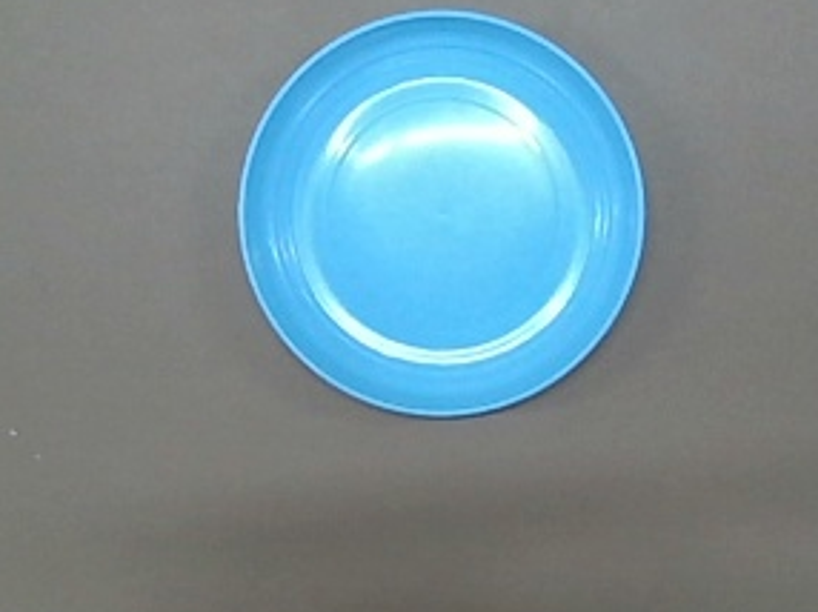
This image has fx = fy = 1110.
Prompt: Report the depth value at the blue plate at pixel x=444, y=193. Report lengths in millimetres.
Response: 556

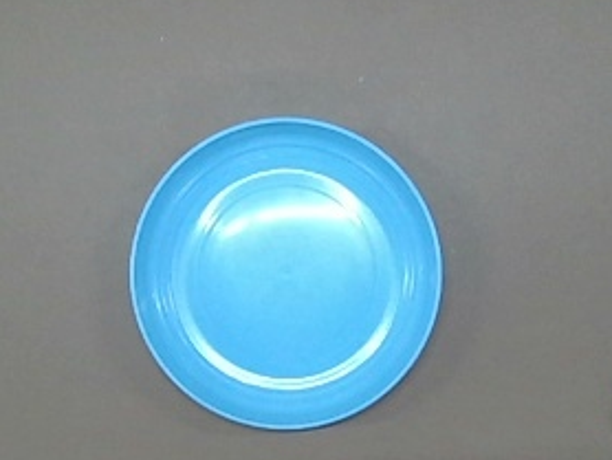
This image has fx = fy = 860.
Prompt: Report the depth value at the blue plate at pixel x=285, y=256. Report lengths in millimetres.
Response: 557

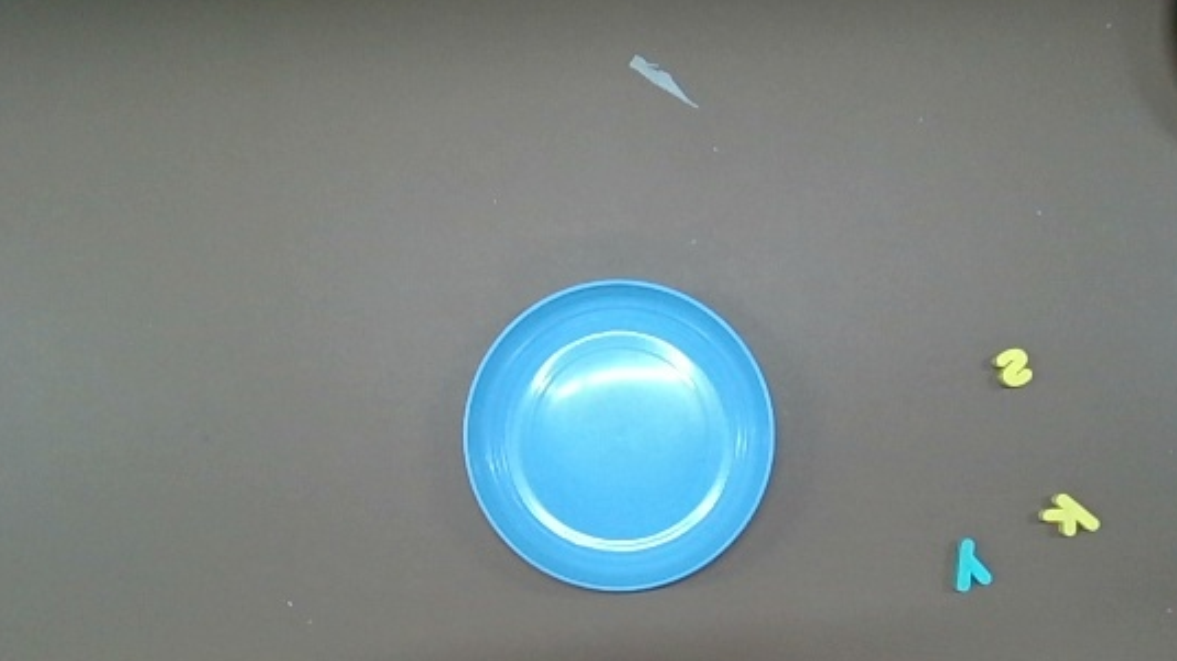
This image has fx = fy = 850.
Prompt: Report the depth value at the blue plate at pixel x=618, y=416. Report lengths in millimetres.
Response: 557

